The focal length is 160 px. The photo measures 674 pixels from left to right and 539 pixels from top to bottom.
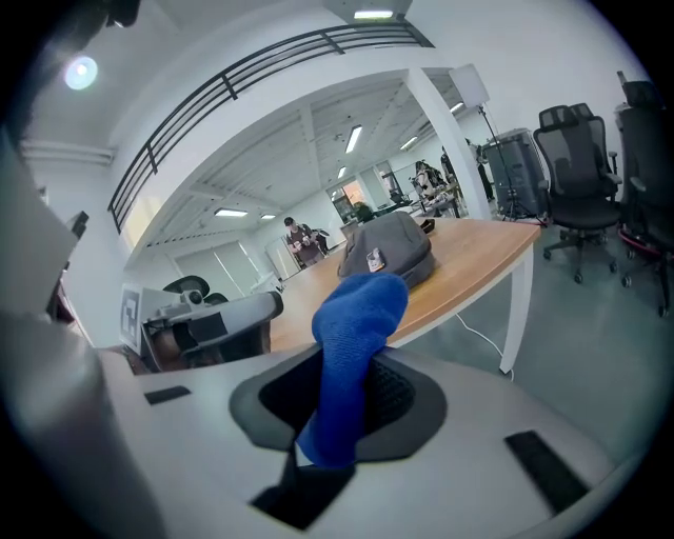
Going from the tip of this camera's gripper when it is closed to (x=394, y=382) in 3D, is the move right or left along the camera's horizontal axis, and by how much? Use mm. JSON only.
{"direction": "right", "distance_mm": 37}

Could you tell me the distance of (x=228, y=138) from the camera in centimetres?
129.6

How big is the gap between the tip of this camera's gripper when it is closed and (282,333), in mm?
507

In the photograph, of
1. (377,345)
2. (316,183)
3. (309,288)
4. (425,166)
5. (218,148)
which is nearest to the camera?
(377,345)

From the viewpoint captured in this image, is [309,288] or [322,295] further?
[309,288]

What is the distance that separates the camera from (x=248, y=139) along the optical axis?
1.75 metres

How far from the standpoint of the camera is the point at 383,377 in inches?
2.92

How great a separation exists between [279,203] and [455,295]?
605.3 centimetres

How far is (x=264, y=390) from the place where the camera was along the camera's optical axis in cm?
6.1

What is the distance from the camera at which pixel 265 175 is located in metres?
3.18

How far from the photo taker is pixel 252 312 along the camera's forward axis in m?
0.12

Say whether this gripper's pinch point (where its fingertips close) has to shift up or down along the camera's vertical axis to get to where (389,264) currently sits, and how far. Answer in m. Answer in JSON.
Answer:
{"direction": "up", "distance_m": 0.055}

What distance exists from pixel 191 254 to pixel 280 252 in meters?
3.14

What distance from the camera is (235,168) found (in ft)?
7.37

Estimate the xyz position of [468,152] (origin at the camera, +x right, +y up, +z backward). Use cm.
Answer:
(171.8, 149.6, -147.4)

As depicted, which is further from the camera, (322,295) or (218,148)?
(218,148)

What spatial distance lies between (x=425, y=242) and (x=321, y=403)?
432mm

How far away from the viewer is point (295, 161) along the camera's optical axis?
10.906ft

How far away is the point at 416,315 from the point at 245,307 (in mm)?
316

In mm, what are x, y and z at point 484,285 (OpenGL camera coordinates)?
(335, -47, -284)

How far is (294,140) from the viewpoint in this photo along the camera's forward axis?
2.46 m

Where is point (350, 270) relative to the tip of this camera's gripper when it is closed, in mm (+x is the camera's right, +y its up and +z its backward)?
(43, 39, -359)

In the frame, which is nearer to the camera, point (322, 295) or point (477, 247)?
point (477, 247)

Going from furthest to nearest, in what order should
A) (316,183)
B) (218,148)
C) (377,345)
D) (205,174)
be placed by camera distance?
(316,183), (205,174), (218,148), (377,345)

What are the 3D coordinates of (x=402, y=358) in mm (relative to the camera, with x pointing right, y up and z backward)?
(35, -50, -75)

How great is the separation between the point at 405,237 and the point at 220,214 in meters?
3.66

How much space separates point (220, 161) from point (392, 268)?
2.85 m
